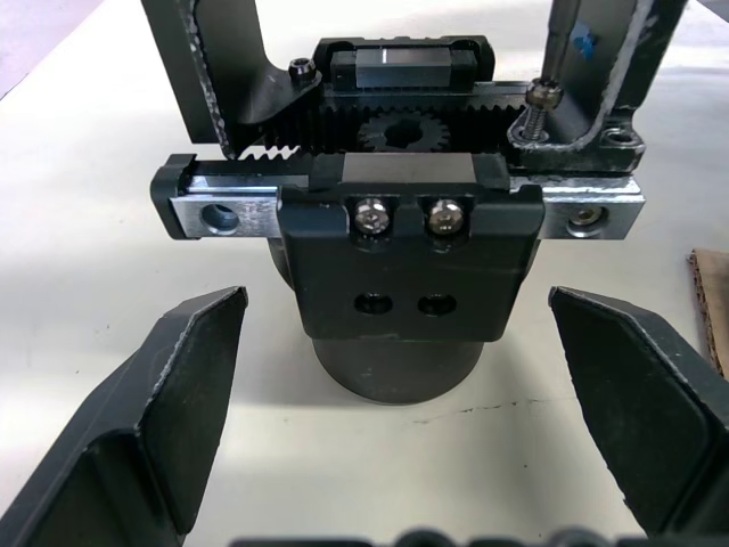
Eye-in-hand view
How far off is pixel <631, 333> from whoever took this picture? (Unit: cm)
It's roughly 7.2 cm from the lens.
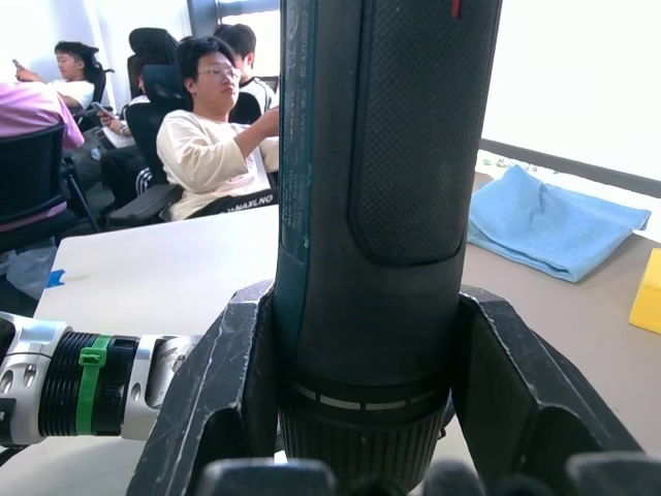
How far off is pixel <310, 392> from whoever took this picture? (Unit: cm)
It's roughly 7.7 cm from the lens.
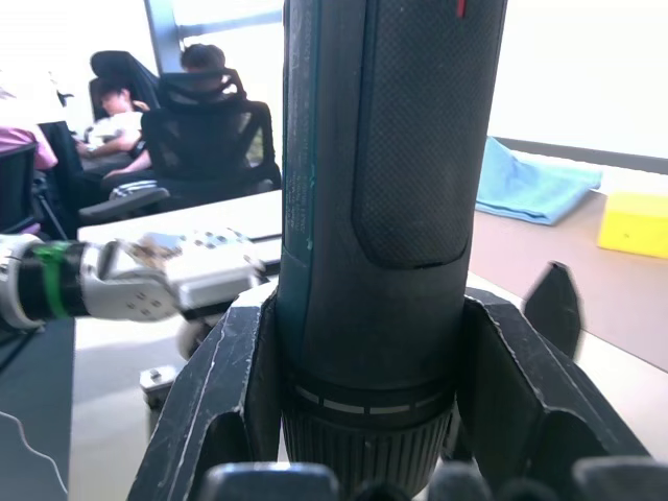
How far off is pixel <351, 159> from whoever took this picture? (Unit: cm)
It's roughly 6.2 cm from the lens.
